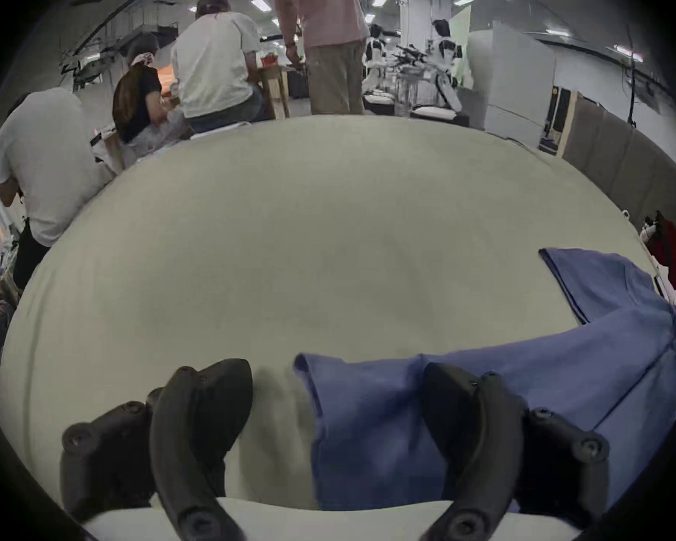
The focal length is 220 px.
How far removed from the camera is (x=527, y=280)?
0.129 meters

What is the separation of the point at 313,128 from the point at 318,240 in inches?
15.68

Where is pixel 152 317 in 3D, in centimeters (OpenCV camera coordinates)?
(-13.2, 3.4, 11.5)

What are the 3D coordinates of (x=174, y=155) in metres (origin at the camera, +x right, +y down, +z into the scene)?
(-0.456, -0.321, 0.432)

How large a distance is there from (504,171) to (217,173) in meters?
0.482

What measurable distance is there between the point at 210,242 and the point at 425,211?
0.194m

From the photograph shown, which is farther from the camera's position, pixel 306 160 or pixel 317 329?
pixel 306 160

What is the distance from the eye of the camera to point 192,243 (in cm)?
16.5

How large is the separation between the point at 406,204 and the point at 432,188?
5.6cm

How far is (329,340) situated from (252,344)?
0.138ft

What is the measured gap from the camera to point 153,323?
0.368 ft

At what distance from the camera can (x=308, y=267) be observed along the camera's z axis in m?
0.143

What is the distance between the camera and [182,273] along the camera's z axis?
14.3 centimetres

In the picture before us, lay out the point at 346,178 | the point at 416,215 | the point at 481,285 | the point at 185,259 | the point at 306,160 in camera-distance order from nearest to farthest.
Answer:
the point at 481,285 < the point at 185,259 < the point at 416,215 < the point at 346,178 < the point at 306,160

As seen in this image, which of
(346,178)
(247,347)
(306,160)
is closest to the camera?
(247,347)

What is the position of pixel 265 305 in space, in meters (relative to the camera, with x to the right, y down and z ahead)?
(-0.044, 0.021, 0.124)

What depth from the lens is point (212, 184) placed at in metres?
0.247

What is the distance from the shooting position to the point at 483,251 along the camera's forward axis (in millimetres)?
150

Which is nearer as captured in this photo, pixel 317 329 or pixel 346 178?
pixel 317 329

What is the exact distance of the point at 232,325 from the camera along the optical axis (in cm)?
11.4

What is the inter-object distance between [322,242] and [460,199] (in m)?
0.162

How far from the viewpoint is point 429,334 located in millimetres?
109

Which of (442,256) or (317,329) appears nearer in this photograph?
(317,329)
